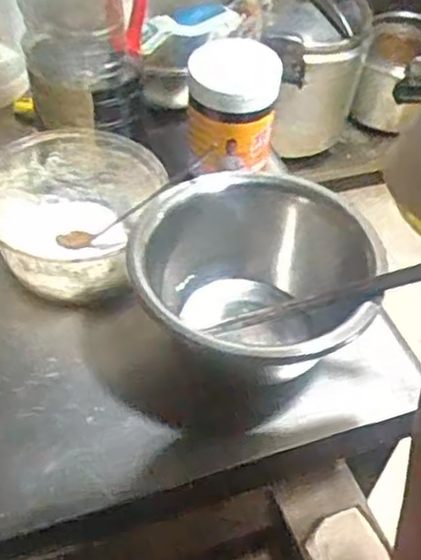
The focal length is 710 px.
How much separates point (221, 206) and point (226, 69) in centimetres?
15.3

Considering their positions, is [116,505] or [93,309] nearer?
[116,505]

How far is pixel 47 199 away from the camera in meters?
0.709

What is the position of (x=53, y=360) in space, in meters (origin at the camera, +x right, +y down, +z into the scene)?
(-0.134, 0.069, 0.593)

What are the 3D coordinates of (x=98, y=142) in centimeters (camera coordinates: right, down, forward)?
(-10.7, -13.1, 68.9)

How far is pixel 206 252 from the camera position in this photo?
62.9 centimetres

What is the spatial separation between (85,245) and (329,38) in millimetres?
1455

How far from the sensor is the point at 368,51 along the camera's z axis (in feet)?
6.523

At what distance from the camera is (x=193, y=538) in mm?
546

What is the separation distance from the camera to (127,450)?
1.745 ft

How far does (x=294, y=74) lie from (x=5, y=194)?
134.8 centimetres

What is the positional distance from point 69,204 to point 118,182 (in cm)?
6.0

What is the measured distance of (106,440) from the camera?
536mm

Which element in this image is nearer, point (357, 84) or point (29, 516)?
point (29, 516)

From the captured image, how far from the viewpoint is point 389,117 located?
2.242 metres

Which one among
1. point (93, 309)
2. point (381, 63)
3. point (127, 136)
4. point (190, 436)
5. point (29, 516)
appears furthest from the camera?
point (381, 63)

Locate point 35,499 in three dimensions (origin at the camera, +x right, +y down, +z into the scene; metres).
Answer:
(-0.128, 0.160, 0.500)

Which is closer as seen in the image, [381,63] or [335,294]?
[335,294]

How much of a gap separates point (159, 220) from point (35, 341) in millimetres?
154

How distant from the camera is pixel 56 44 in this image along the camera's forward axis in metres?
0.697

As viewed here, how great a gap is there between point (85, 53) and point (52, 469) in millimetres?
403

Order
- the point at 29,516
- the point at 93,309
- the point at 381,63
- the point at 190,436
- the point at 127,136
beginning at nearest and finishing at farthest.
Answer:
1. the point at 29,516
2. the point at 190,436
3. the point at 93,309
4. the point at 127,136
5. the point at 381,63

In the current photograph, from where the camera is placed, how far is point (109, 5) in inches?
27.87
